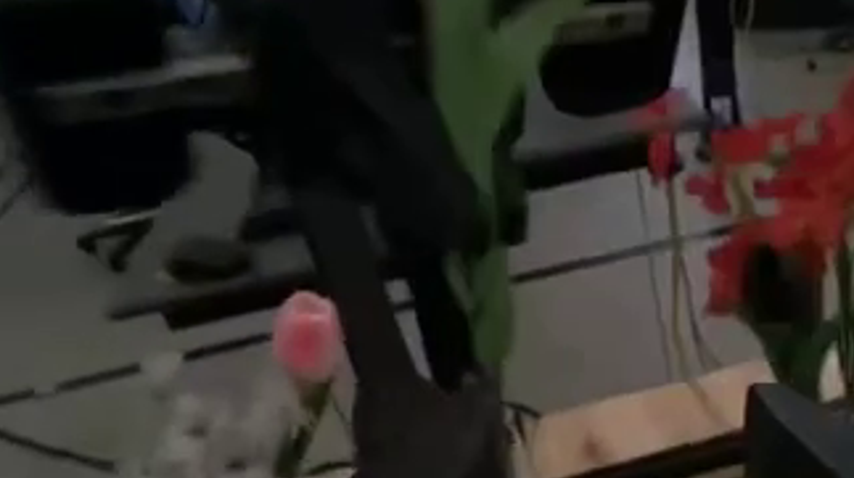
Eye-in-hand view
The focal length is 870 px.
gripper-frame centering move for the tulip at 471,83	2.9 cm left, 2.6 cm up
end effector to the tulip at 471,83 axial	11.0 cm
